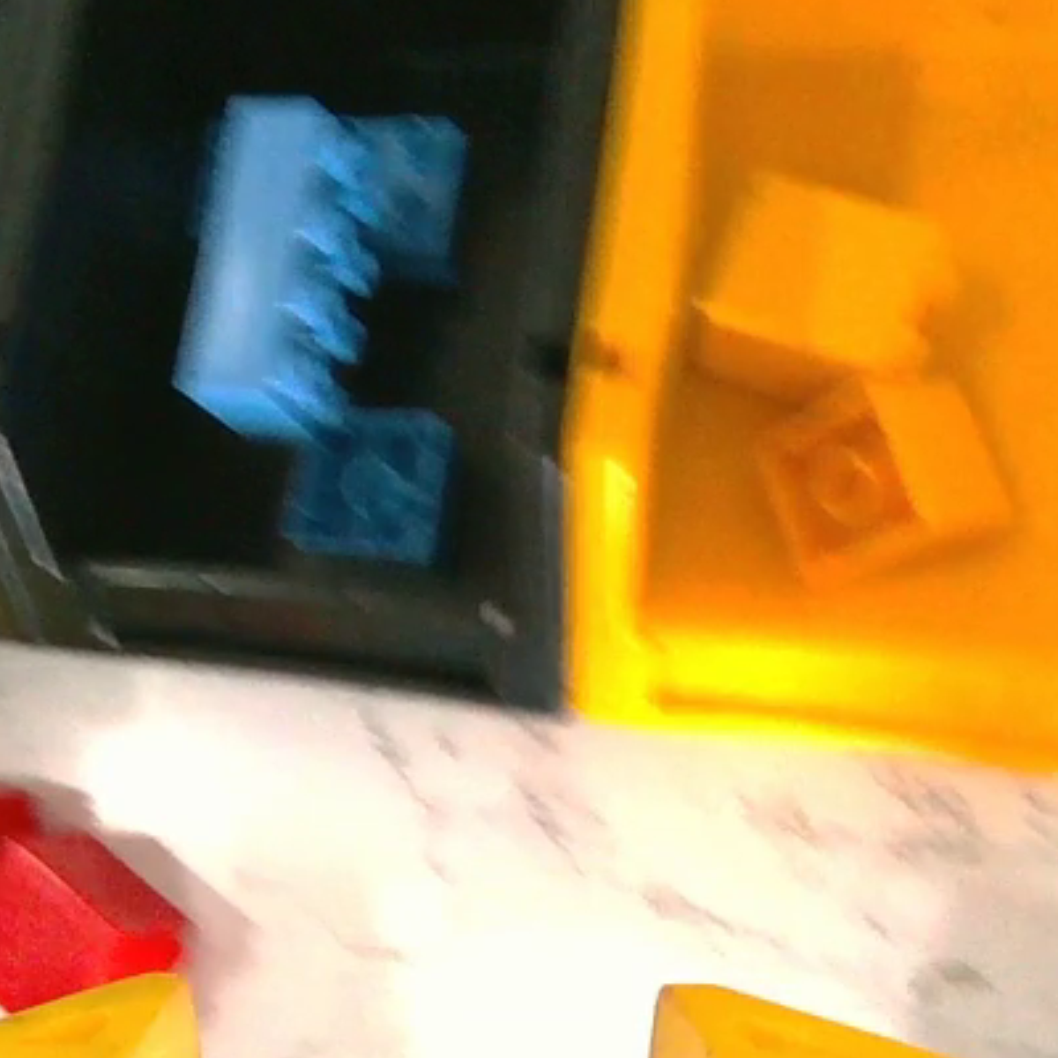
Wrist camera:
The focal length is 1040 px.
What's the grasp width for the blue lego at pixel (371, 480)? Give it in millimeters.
35 millimeters
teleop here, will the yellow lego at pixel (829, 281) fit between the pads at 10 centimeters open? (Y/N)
Y
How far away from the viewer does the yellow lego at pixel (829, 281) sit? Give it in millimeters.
207 millimeters
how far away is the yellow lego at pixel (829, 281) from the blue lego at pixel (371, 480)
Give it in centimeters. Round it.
11 centimeters
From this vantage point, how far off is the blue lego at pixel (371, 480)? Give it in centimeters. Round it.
24 centimeters
